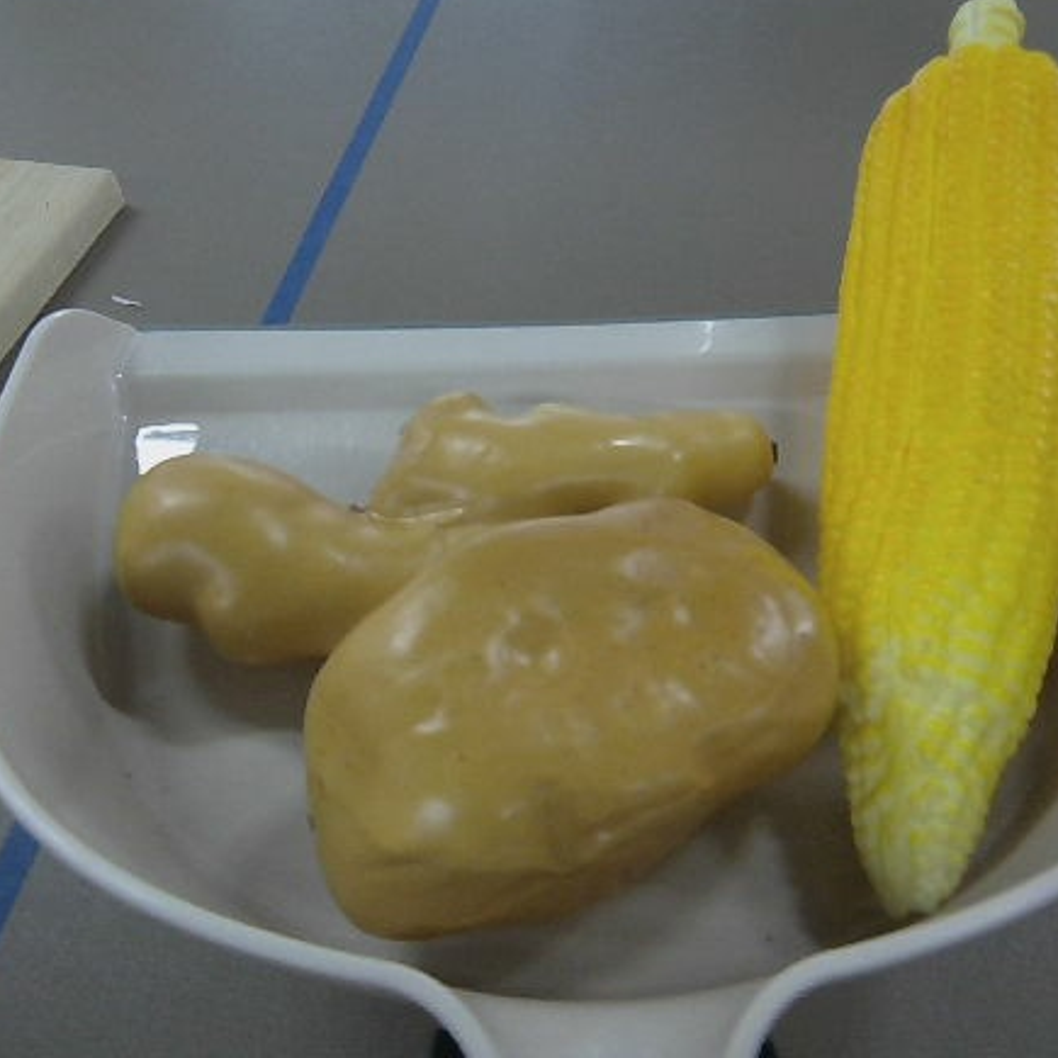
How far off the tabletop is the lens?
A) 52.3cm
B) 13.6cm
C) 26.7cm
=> C)
